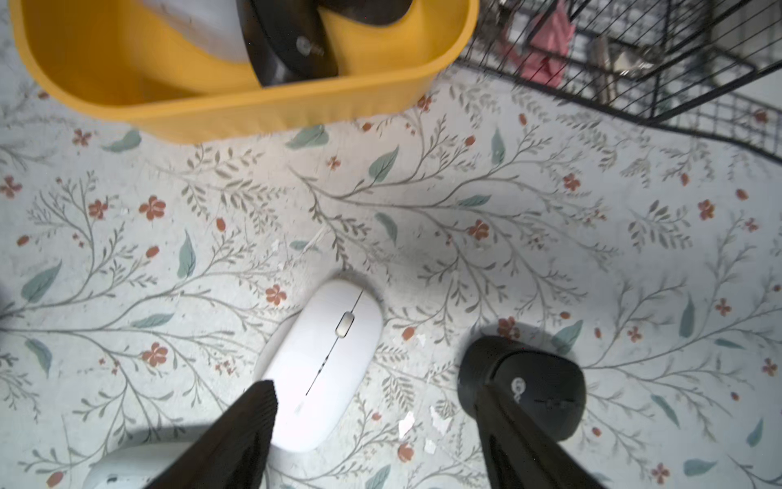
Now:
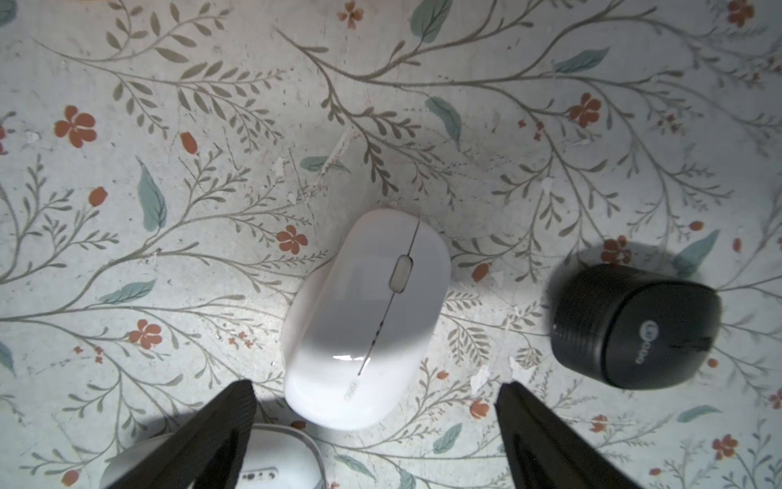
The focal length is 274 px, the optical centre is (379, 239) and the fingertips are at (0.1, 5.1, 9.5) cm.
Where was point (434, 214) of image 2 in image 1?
[377, 287]
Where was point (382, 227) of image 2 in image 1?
[337, 291]
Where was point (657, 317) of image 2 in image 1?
[525, 376]
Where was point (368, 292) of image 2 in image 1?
[320, 335]
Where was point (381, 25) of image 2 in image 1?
[351, 170]
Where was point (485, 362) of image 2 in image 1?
[411, 409]
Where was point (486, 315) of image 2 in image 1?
[412, 368]
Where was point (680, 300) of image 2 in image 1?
[543, 365]
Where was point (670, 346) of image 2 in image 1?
[536, 401]
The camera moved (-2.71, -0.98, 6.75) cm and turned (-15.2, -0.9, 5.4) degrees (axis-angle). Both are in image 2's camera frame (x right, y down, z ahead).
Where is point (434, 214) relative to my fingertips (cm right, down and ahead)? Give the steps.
Match in image 1: (377, 287)
Lens distortion: small
With the camera's turn undone = (377, 287) rotated by (15.2, 0.9, -5.4) degrees = (382, 214)
Disparity in x = 382 - 434 = -52 px
Pixels from centre = 382 - 379 = 3 px
Depth = (focal length * move right - pixels from centre * move ahead) / disparity = (274 * (-2.71) - 3 * 6.75) / (-52) = (-742.54 - 20.25) / (-52) = -762.79 / (-52) = 14.7 cm
Right of the camera = (x - centre x) * depth / focal length = (434 - 379) * 14.7 / 274 = 3.0 cm
Down from the camera = (y - centre y) * depth / focal length = (214 - 239) * 14.7 / 274 = -1.3 cm
From the fingertips = (right, down, depth) - fingertips = (3.0, -1.3, 14.7) - (0.1, 5.1, 9.5) = (2.9, -6.4, 5.2) cm
Is that point where the fingertips would close? no
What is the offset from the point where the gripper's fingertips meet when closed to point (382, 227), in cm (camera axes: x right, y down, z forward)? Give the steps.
Match in image 1: (337, 291)
Lens distortion: small
With the camera's turn undone = (337, 291) rotated by (15.2, 0.9, -5.4) degrees = (344, 221)
Disparity in x = 344 - 382 = -38 px
Pixels from centre = 344 - 379 = -35 px
Depth = (focal length * move right - pixels from centre * move ahead) / disparity = (274 * (-2.71) - (-35) * 6.75) / (-38) = (-742.54 - (-236.25)) / (-38) = -506.29 / (-38) = 13.3 cm
Right of the camera = (x - centre x) * depth / focal length = (382 - 379) * 13.3 / 274 = 0.1 cm
Down from the camera = (y - centre y) * depth / focal length = (227 - 239) * 13.3 / 274 = -0.6 cm
From the fingertips = (right, down, depth) - fingertips = (0.1, -0.6, 13.3) - (0.1, 5.1, 9.5) = (0.0, -5.7, 3.8) cm
Is that point where the fingertips would close? no
